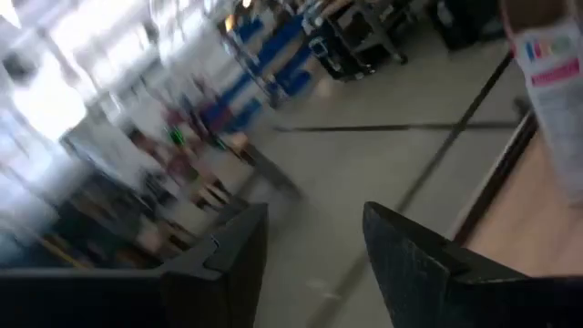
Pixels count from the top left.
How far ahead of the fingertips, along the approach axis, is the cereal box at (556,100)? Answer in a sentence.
The axial distance from the jaws to the cereal box at (556,100) is 28.3cm.
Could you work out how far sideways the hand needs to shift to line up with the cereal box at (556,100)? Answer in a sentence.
In the left-right direction, the cereal box at (556,100) is displaced from the claw by 32.3cm to the right.
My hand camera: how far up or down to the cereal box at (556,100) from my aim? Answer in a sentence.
The tool-frame vertical offset from the gripper line to the cereal box at (556,100) comes out to 0.8cm up.
